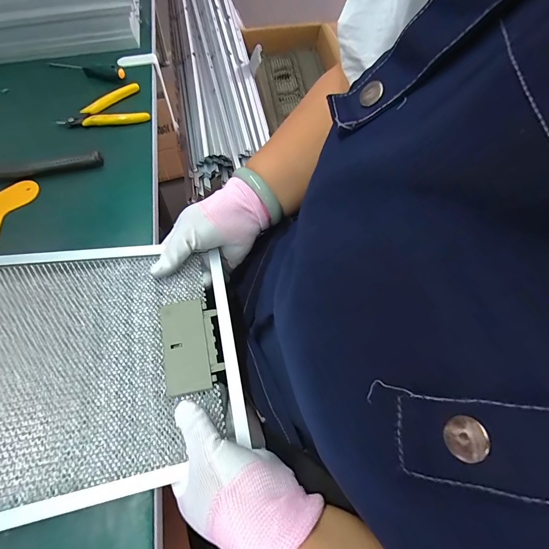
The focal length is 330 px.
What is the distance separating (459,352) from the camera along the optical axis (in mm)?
139

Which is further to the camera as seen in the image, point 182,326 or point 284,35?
point 284,35

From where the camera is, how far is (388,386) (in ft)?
0.483

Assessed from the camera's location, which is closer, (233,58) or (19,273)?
(19,273)

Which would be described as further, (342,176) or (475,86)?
(342,176)

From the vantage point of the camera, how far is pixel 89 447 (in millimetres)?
267

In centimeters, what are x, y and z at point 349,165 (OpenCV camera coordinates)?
(4.2, -6.4, 19.1)

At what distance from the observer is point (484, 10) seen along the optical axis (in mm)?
144

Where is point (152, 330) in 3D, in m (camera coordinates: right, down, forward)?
(-0.120, 0.053, 0.317)

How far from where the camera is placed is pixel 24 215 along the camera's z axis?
1.236 ft

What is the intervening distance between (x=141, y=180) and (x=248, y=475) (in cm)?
37.1

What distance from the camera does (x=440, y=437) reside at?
0.131m

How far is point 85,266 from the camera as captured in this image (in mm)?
324

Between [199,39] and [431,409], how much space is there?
866mm

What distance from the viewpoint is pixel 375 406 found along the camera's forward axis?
148mm

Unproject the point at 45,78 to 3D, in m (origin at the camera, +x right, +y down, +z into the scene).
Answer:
(-0.367, -0.314, 0.478)

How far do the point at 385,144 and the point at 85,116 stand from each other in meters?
0.439

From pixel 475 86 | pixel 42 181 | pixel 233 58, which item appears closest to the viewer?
pixel 475 86

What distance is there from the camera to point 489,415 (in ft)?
0.409

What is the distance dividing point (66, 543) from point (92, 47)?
2.072 feet

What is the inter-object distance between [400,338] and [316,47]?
1026mm

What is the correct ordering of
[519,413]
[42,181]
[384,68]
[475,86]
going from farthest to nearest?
[42,181]
[384,68]
[475,86]
[519,413]

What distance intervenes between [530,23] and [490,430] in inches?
6.13
